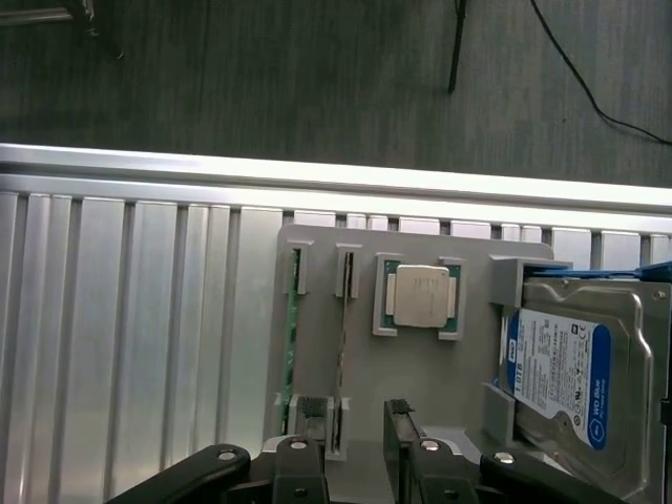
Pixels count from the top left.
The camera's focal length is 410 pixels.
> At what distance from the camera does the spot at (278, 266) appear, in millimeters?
307
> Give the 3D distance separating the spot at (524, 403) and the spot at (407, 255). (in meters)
0.124
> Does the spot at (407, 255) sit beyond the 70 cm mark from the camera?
Nope.
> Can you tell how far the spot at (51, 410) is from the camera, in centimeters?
30.3
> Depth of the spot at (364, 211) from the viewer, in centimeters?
31.5
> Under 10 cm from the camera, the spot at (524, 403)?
Nope.
